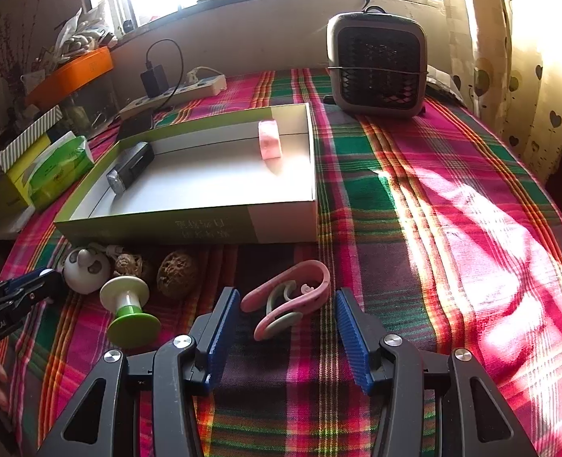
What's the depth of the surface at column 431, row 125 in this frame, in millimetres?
253 mm.
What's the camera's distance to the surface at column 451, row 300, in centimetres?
11.4 cm.
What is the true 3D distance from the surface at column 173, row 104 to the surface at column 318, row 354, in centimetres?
50.2 cm.
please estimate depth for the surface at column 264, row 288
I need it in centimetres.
12.3 cm.
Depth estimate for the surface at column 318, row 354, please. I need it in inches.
4.4 in.
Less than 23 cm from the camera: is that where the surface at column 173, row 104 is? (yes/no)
No.
